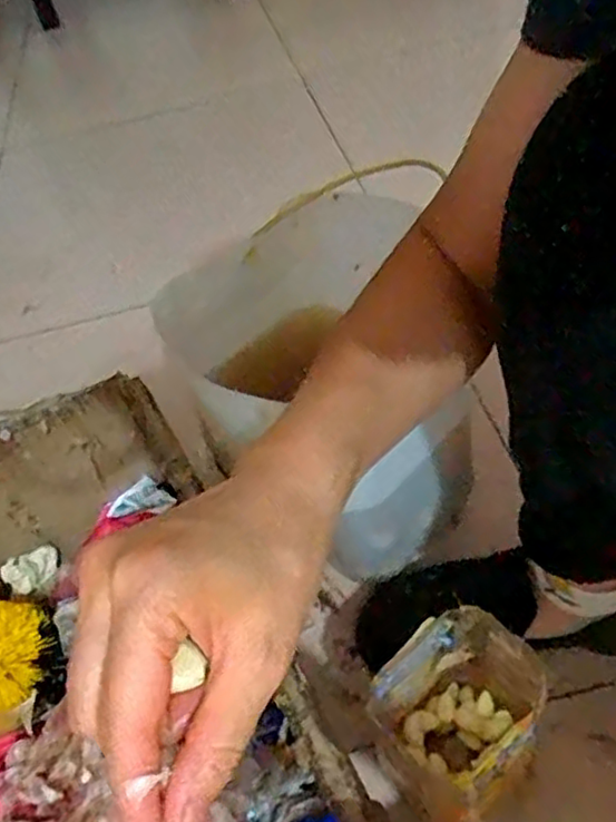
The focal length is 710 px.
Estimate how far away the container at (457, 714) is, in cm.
47.0
